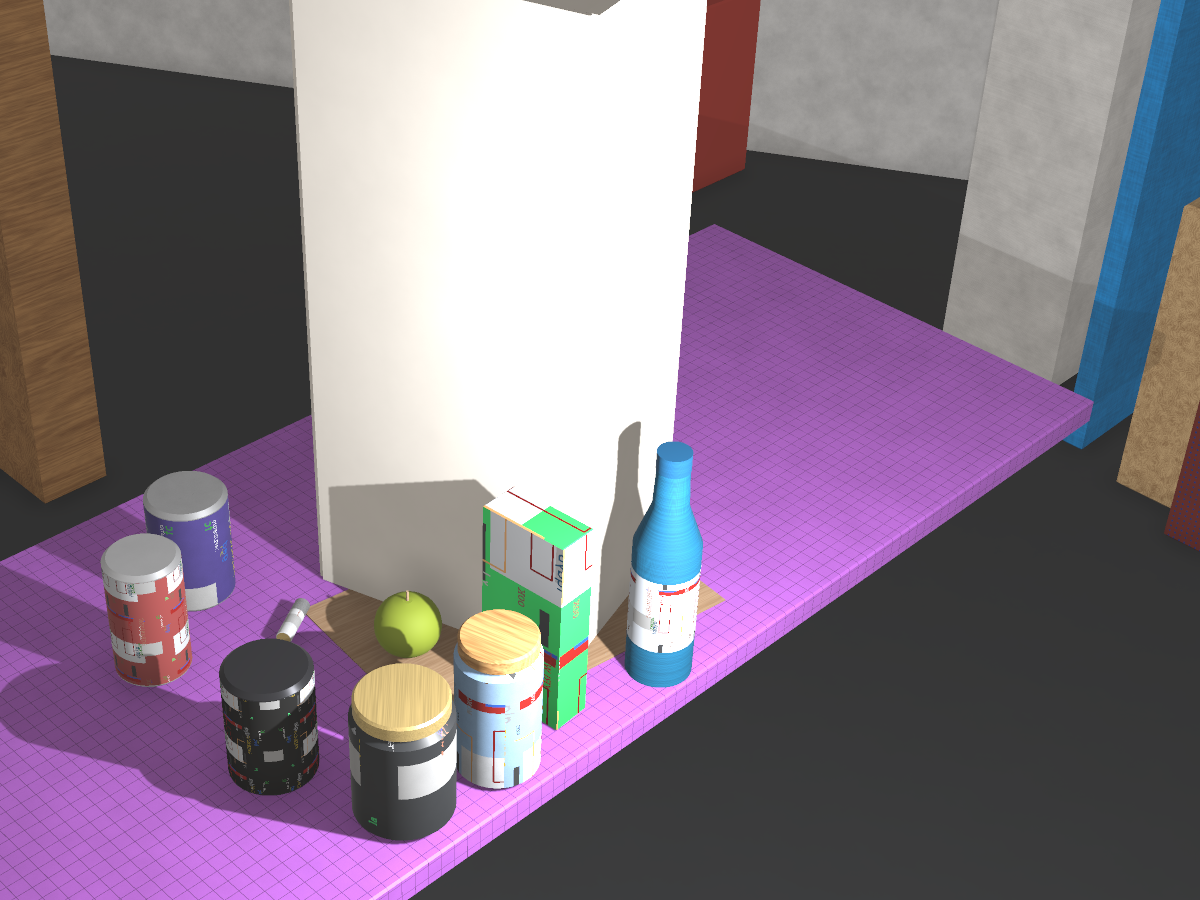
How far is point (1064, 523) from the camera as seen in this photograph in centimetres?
299.9

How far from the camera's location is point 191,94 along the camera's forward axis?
4214 millimetres

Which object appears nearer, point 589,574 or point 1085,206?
point 589,574

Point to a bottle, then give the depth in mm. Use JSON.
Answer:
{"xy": [665, 577], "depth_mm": 1558}

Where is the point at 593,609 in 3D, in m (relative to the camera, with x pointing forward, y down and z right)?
(1.653, 0.142, -0.006)

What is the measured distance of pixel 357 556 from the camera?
66.64 inches

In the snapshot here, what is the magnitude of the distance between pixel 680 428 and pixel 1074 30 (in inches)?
55.07

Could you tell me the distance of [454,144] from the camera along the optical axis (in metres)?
1.409

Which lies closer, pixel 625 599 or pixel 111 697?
pixel 111 697

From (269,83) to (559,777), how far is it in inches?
119.61

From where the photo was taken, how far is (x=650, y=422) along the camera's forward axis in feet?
5.401

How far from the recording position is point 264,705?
4.726 feet

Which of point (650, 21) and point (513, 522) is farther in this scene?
point (513, 522)

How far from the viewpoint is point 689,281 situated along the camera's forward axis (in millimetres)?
2227

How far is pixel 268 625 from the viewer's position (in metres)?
1.675

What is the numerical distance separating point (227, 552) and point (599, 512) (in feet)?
1.139

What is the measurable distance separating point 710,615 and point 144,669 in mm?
508

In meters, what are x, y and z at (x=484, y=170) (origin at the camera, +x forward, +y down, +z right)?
(1.409, -0.212, -0.088)
